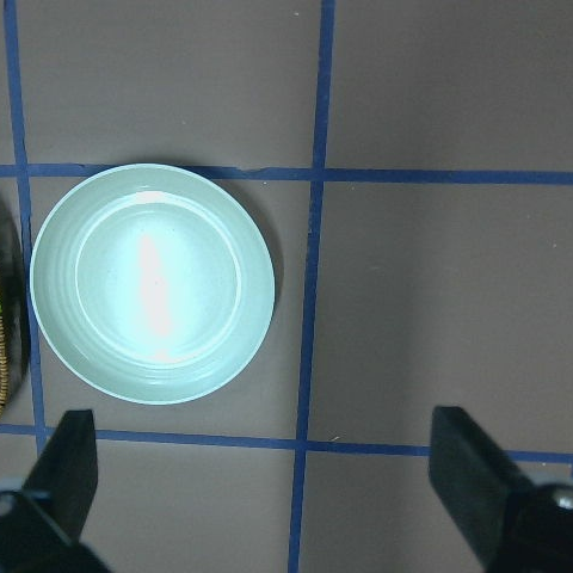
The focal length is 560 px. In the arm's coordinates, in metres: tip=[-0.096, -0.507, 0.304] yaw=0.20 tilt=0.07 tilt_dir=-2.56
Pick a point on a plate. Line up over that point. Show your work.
Plate: at (61, 337)
Where the gripper would land: (267, 250)
Offset right in the picture ≈ -0.172 m
Offset up in the picture ≈ -0.071 m
Picture right, in the arm's axes = (cos(yaw), sin(yaw)) = (cos(0.20), sin(0.20)) = (0.980, 0.199)
Picture up, in the arm's axes = (-sin(yaw), cos(yaw)) = (-0.199, 0.980)
Move = offset right × picture right + offset up × picture up = -0.172 × (0.980, 0.199) + (-0.071) × (-0.199, 0.980) = (-0.154, -0.104) m
New position = tip + move = (-0.096, -0.507) + (-0.154, -0.104) = (-0.250, -0.611) m
Length of the move = √((-0.154)² + (-0.104)²) = 0.186 m
Lined up before moving (within 0.02 m)? 0.186 ≥ 0.02, so no
